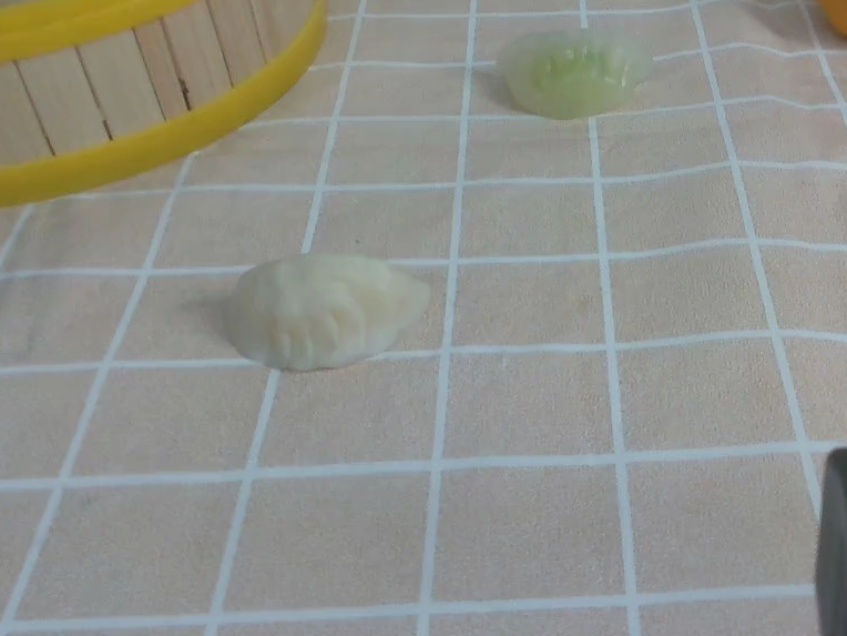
At its longest, the green dumpling at (571, 72) measures roughly 5.8 centimeters.
At its longest, the cream dumpling at (324, 310) measures roughly 6.0 centimeters.
The estimated depth of the cream dumpling at (324, 310) from the camera is 28.3 centimeters.
The span of the cream dumpling at (324, 310) from edge to edge is 3.3 centimeters.
The estimated depth of the green dumpling at (571, 72) from the camera is 37.5 centimeters.
